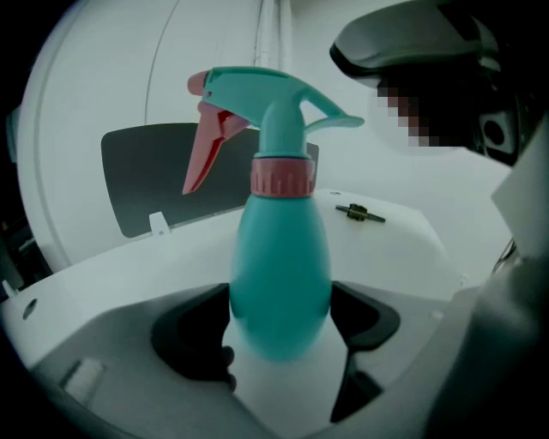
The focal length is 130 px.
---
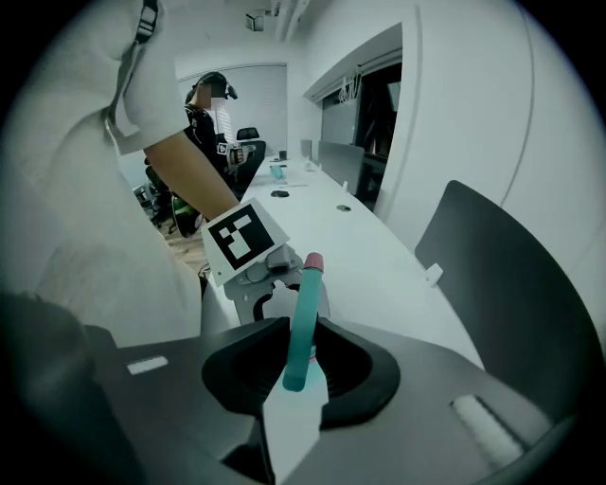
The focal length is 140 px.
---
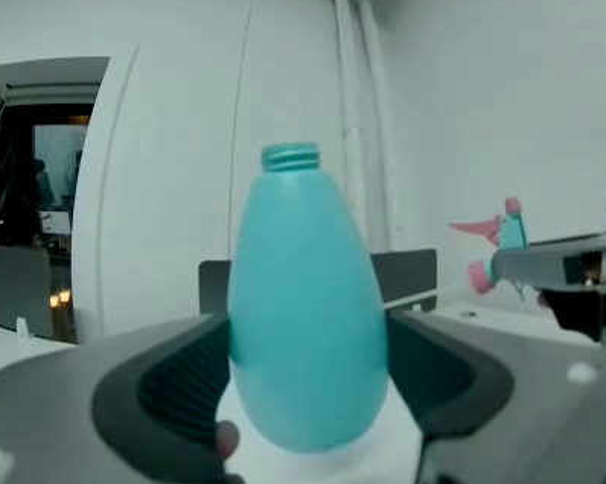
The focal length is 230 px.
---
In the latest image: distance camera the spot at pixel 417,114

Estimated at 99.0 cm.

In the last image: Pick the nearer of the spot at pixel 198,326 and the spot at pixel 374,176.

That would be the spot at pixel 198,326.

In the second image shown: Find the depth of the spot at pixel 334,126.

Depth: 174.2 cm.

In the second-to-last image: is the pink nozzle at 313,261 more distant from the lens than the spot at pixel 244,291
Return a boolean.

False

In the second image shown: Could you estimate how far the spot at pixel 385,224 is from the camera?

Its depth is about 78.3 cm.

